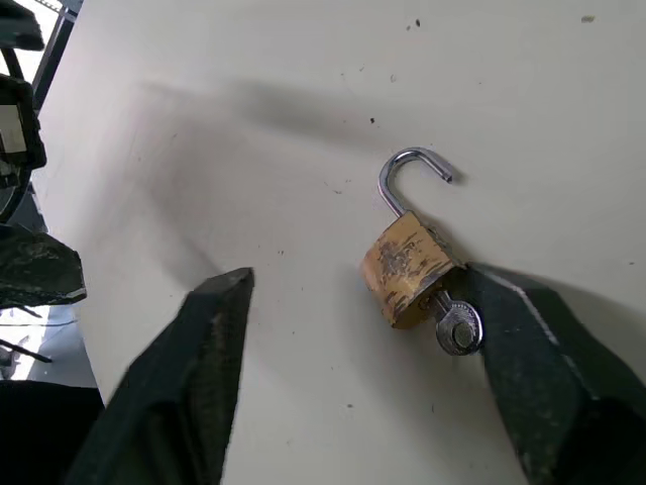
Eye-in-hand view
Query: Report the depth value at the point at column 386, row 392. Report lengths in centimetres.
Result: 11 centimetres
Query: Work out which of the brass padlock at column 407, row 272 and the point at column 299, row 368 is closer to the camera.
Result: The brass padlock at column 407, row 272
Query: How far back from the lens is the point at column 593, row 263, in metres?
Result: 0.08 metres
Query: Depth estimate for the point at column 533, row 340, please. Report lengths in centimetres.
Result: 7 centimetres
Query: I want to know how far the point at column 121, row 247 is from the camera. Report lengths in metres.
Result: 0.24 metres
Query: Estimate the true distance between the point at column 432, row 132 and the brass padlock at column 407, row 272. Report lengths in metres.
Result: 0.04 metres
